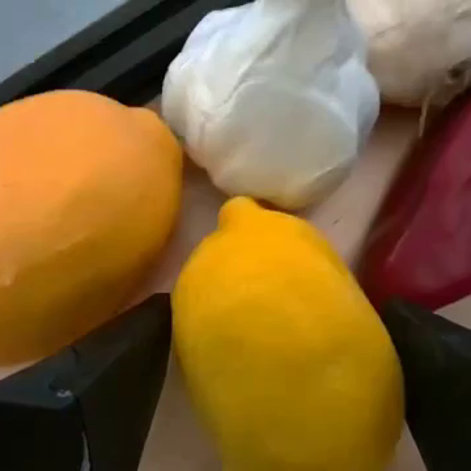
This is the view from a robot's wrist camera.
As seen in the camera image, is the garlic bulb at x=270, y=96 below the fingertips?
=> No.
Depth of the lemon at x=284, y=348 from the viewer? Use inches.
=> 3.1 in.
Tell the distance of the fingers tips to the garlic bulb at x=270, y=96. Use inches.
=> 2.1 in.
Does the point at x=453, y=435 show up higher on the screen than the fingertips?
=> No.
